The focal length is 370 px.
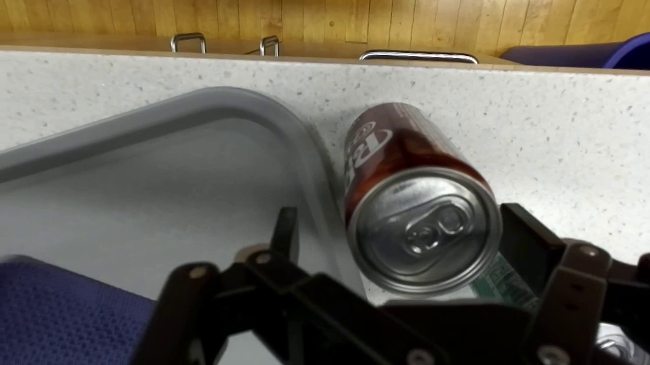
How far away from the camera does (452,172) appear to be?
4.93 inches

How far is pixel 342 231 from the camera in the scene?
0.771ft

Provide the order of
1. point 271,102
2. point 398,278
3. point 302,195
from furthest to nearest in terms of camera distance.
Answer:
point 302,195
point 271,102
point 398,278

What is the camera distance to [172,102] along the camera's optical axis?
0.208 meters

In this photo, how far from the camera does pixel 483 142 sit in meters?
0.224

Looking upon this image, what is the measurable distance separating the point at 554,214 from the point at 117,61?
0.285 meters

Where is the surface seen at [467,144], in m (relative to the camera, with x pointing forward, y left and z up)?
(0.225, -0.084, 0.021)

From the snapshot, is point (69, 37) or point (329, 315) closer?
point (329, 315)

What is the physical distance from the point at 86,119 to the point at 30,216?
0.087 metres

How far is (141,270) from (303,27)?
2.878ft

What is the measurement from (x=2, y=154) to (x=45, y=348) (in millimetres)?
134

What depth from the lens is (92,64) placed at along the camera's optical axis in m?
0.216

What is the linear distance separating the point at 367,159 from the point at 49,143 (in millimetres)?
193

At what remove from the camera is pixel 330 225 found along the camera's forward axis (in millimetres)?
233

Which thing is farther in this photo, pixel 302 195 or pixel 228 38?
pixel 228 38

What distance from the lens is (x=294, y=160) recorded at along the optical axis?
0.755ft

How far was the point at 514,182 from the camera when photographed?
9.18 inches

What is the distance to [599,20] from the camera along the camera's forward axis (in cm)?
96.8

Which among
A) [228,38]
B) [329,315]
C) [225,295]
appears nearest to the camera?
[329,315]

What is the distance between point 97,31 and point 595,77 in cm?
119.5

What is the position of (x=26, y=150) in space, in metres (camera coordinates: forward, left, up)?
(0.220, 0.179, 0.016)

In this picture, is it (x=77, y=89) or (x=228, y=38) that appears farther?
(x=228, y=38)

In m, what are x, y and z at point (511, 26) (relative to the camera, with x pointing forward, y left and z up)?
(0.983, -0.484, 0.404)
